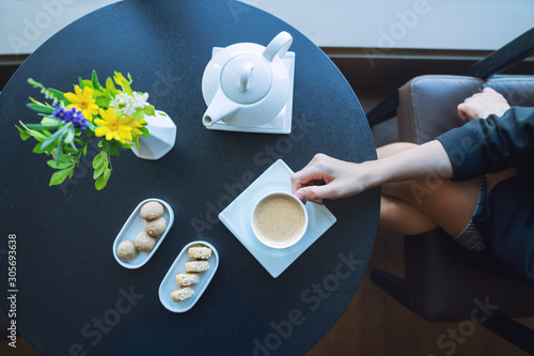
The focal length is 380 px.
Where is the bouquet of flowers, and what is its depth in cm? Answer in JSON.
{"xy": [88, 124], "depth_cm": 48.6}
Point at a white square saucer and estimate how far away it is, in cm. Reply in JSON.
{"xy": [245, 215], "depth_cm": 68.6}
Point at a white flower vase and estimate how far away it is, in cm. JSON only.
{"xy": [157, 137], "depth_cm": 64.5}
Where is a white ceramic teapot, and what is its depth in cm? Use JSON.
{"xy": [247, 83], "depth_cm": 55.5}
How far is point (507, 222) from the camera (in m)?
0.718
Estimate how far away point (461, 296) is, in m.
0.824
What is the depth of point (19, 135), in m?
0.706
